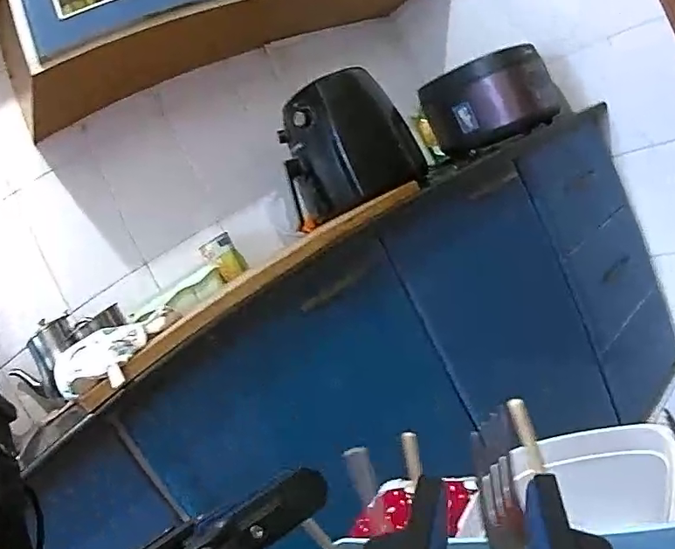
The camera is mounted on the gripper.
Given point column 519, row 214 and the fork at column 503, row 501, the farther one from the lens is point column 519, row 214.
In the depth comparison of point column 196, row 144 and point column 410, row 265, the closer one is point column 410, row 265.
From the viewpoint of this photo, point column 303, row 20 is 129.9 cm away.
The 3D distance between point column 303, row 20 and the fork at column 503, row 501 comes to 137.0 cm.
Comparing point column 531, row 363 with point column 213, row 184, the object at greater depth is point column 213, row 184.
Going straight from point column 196, row 144 to point column 519, row 214 covers 75.8 cm.
